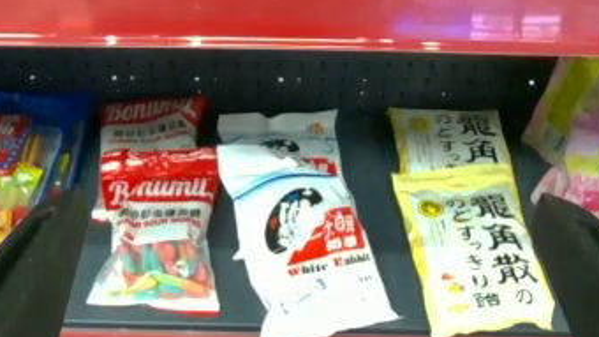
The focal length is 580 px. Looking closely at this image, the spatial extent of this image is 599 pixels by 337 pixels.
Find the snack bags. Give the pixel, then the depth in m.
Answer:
(289, 226), 0.558 m

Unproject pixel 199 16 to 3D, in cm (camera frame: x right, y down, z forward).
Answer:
(-3.9, -5.8, 23.2)

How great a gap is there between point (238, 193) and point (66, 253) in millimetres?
451

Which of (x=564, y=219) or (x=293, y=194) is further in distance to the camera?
(x=293, y=194)

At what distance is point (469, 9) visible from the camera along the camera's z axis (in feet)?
0.762

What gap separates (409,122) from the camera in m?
0.690

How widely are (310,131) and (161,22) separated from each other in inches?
17.97

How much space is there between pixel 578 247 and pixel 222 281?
48.6cm

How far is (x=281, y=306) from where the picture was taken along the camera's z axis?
0.526m

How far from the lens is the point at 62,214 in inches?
4.31

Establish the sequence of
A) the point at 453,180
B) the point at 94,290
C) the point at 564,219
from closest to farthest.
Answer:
the point at 564,219, the point at 94,290, the point at 453,180

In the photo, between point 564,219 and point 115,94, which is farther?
point 115,94

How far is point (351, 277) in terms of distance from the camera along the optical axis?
0.540 meters

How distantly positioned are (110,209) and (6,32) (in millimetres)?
373

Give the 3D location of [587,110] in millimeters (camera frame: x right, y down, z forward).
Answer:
(261, -51, 549)

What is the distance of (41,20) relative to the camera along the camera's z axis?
9.07 inches

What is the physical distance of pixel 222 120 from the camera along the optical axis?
25.98 inches

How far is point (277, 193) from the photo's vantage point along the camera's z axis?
561 mm
